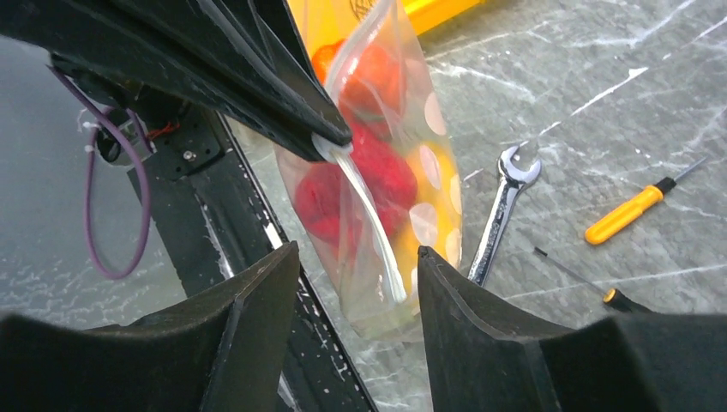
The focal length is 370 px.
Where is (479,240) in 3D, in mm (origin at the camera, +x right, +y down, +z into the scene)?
(111, 37, 378)

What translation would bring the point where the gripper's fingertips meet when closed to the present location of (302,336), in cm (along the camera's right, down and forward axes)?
(-6.3, 11.5, 22.7)

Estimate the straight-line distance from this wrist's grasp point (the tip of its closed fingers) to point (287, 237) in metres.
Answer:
0.269

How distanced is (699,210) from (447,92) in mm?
277

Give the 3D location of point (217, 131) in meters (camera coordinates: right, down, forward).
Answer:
(-0.182, -0.086, 0.442)

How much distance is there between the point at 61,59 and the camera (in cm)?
32.1

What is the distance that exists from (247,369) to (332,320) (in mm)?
301

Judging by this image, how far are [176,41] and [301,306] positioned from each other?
314 mm

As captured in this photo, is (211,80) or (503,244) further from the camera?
(503,244)

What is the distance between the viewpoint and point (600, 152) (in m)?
0.385

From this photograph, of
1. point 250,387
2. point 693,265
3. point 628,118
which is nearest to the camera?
point 250,387

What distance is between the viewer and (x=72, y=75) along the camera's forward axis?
336mm

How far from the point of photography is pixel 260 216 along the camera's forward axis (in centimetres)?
41.3

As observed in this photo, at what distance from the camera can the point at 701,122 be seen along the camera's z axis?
37.9 cm

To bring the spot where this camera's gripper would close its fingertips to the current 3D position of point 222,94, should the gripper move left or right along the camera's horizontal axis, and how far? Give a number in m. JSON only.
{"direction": "left", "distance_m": 0.043}

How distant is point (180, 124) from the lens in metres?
0.444

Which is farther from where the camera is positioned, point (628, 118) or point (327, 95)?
point (628, 118)

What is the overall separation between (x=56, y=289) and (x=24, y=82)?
0.952 ft

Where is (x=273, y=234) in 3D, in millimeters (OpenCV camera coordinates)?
(-105, 33, 407)

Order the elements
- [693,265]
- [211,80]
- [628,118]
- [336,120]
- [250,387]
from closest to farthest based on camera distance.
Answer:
[250,387] → [211,80] → [336,120] → [693,265] → [628,118]

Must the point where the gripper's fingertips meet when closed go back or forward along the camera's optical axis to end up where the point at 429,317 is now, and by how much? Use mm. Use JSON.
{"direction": "back", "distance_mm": 38}

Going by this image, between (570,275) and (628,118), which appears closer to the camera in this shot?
(570,275)

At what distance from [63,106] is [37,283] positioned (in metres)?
0.226

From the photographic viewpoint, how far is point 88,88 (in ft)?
1.128

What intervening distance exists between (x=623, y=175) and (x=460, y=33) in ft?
0.780

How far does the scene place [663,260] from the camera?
0.352 meters

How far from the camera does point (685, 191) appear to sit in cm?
36.5
